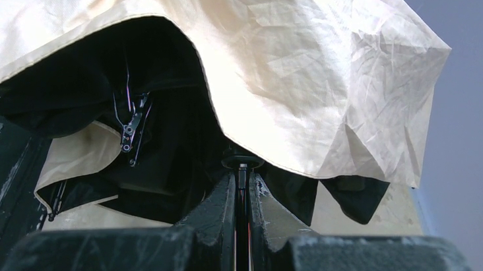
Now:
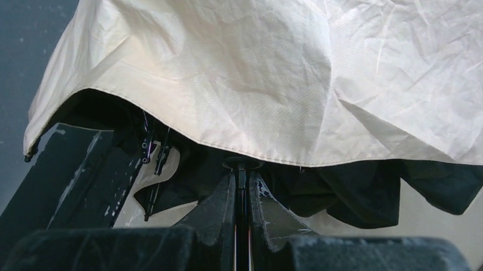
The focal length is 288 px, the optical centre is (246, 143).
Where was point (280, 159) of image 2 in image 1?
moved
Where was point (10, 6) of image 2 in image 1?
out of view
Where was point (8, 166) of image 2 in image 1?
out of view
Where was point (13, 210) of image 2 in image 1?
out of view
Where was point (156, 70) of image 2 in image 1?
out of view
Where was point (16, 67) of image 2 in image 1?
out of view
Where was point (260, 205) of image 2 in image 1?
on the gripper
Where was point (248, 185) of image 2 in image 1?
on the gripper
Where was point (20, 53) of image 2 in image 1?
out of view
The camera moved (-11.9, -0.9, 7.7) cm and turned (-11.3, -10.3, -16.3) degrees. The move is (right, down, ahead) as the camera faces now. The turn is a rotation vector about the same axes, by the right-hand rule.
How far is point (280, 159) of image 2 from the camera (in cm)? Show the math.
In image 1: it moved, so can't triangulate
Estimated depth ≈ 13.2 cm
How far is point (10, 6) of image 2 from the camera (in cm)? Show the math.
In image 1: out of view, so can't triangulate
Estimated depth ≈ 39.1 cm
